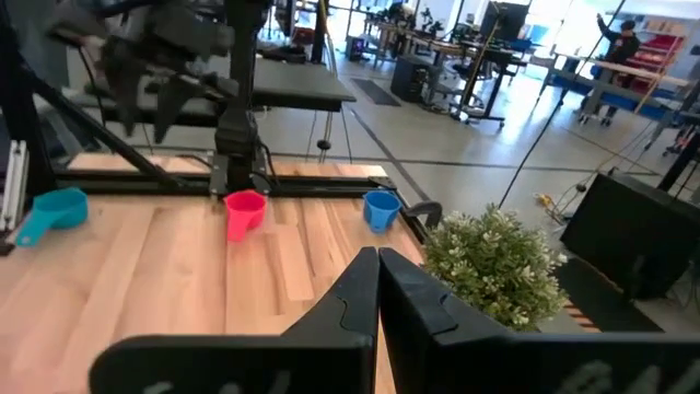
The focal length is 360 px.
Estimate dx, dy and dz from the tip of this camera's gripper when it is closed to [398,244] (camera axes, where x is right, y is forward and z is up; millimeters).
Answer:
(96, 630, -76)

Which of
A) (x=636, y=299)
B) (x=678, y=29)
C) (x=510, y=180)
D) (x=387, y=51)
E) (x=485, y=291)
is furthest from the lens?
(x=387, y=51)

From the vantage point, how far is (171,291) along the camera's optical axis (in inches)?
20.87

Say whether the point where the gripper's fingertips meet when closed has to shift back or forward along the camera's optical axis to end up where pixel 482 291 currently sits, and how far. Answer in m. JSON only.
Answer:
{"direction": "forward", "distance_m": 0.285}

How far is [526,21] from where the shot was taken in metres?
4.524

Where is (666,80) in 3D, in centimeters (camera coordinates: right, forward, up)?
(421.6, 464.1, 156.7)

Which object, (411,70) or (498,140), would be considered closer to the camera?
(498,140)

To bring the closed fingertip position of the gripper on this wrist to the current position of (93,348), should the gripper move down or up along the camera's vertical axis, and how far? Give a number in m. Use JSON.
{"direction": "down", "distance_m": 0.166}

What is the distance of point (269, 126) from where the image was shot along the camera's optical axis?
3.552 meters

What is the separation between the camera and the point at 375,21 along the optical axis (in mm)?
5465

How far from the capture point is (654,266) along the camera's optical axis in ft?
6.734

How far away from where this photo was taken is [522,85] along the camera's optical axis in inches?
220.99

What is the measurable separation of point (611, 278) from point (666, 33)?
4.256m

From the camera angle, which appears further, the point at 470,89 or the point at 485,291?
the point at 470,89

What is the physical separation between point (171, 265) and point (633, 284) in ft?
8.278

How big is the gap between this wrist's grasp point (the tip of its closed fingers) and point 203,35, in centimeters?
35.0

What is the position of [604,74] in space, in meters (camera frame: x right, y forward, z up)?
(3.796, 5.187, 1.834)

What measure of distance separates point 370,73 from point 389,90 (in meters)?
0.614

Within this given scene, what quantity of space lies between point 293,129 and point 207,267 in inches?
122.47

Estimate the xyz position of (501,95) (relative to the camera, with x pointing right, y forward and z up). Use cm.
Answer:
(245.8, 563.3, 164.9)

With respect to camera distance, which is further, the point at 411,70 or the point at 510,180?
the point at 411,70

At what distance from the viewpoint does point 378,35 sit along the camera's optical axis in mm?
5810

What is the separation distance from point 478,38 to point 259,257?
5069 mm

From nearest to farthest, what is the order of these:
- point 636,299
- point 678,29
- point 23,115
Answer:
point 23,115 < point 636,299 < point 678,29

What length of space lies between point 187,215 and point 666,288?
8.893 feet

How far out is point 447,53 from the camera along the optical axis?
15.849ft

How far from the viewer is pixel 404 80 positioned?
18.214 feet
